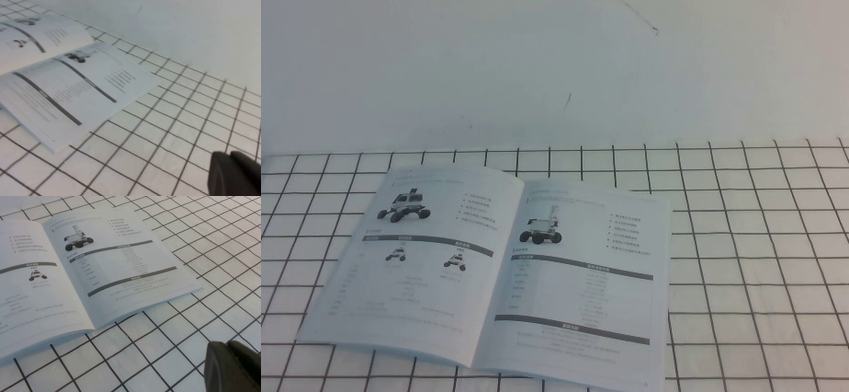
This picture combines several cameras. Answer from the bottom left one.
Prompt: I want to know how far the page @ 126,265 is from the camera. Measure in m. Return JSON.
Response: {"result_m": 0.451}

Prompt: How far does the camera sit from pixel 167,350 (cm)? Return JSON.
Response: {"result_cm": 35.0}

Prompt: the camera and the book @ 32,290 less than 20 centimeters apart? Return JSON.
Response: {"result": false}

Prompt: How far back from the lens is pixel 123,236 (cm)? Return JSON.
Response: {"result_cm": 50.8}

